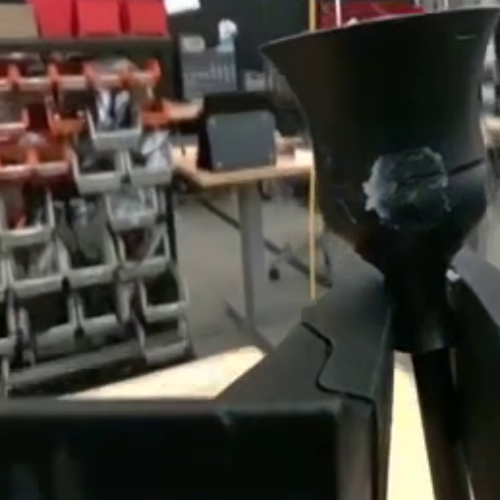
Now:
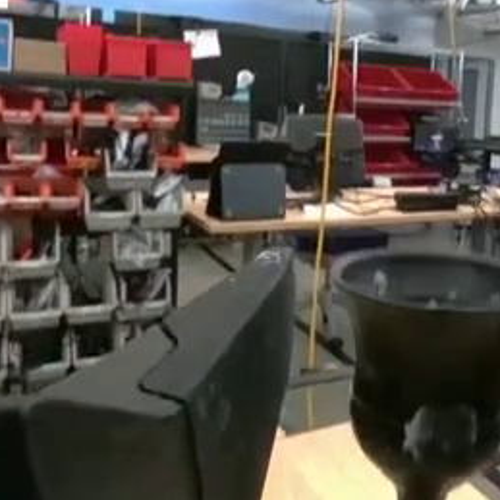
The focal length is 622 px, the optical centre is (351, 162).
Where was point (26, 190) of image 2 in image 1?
[12, 158]
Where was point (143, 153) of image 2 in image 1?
[127, 111]
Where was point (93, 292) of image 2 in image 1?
[92, 254]
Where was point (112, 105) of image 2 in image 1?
[90, 65]
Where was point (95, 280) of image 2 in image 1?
[93, 242]
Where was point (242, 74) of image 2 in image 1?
[223, 24]
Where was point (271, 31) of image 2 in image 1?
out of view
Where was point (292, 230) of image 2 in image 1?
[285, 176]
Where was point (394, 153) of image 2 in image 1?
hidden
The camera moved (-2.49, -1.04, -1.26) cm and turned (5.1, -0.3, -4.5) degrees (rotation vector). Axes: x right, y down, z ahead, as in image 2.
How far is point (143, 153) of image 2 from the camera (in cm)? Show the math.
Match in image 1: (127, 111)
Lens distortion: small
With the camera's turn undone = (127, 111) rotated by (-5.1, 0.3, 4.5) degrees = (134, 149)
Shift in x = 134 − 143 = -9 px, too small to triangulate
Estimated depth ≈ 202.5 cm
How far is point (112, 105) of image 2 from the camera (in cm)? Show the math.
Match in image 1: (90, 65)
Lens distortion: small
With the camera's turn undone = (90, 65) rotated by (-5.1, 0.3, 4.5) degrees = (103, 101)
Shift in x = 103 − 112 = -9 px, too small to triangulate
Estimated depth ≈ 198.7 cm
